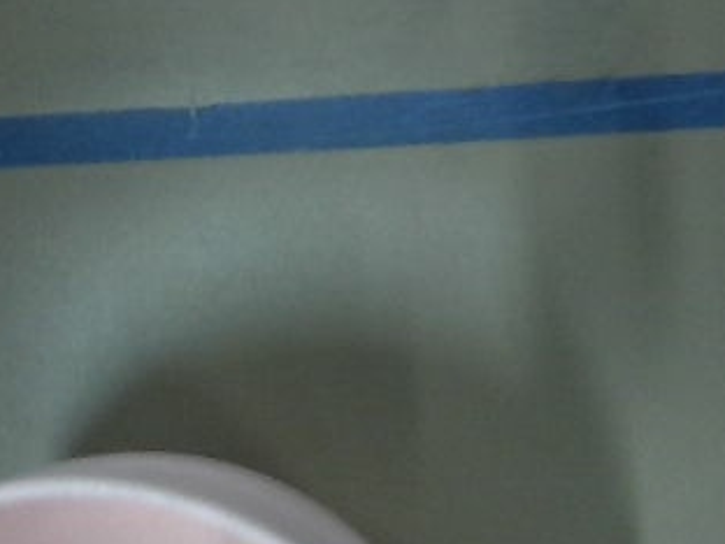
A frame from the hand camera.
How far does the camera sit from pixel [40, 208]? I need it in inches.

8.5 inches

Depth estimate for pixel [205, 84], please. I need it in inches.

8.1 inches

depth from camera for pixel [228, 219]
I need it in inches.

8.3 inches

